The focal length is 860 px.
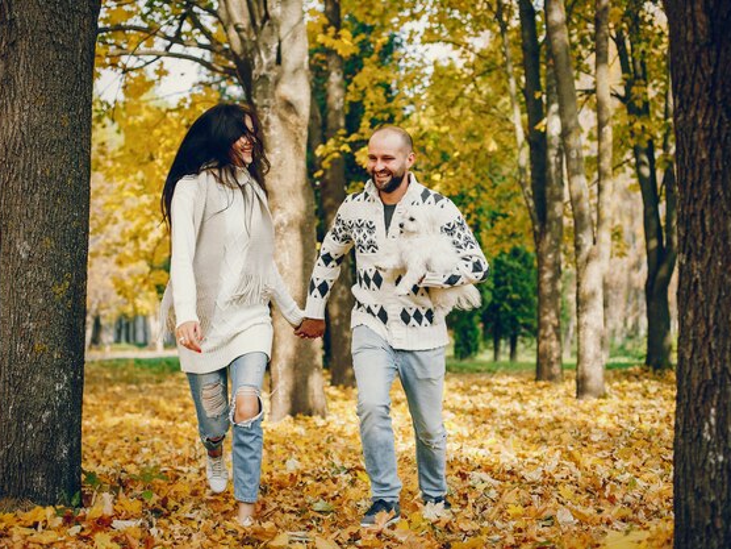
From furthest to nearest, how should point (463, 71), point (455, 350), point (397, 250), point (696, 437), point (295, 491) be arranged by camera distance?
point (455, 350), point (463, 71), point (295, 491), point (397, 250), point (696, 437)

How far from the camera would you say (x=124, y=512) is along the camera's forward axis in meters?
4.68

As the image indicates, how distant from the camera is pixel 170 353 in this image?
177ft

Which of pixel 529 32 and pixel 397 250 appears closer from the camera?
pixel 397 250

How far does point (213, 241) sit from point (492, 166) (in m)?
18.5

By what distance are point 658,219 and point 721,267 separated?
14.9 metres

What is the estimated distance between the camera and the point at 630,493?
560cm

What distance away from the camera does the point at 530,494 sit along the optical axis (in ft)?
18.9

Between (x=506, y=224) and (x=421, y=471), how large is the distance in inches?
662

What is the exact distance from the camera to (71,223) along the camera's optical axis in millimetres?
4730

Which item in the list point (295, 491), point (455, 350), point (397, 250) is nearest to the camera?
point (397, 250)

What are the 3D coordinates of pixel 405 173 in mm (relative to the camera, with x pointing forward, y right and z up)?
(4958, 233, 587)

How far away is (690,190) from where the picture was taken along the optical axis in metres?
3.26

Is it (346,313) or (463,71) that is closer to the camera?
(346,313)

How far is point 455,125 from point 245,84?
7781 mm

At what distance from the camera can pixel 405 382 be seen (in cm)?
501

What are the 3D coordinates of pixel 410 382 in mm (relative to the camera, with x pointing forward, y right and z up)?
(4981, 264, -628)

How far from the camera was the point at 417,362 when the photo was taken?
492cm

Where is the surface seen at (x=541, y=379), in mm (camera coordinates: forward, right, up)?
(15457, 3180, -1905)

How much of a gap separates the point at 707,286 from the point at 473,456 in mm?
4527

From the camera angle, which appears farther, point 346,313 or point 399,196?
point 346,313

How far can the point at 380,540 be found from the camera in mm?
4413

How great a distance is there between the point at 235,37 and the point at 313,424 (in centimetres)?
490
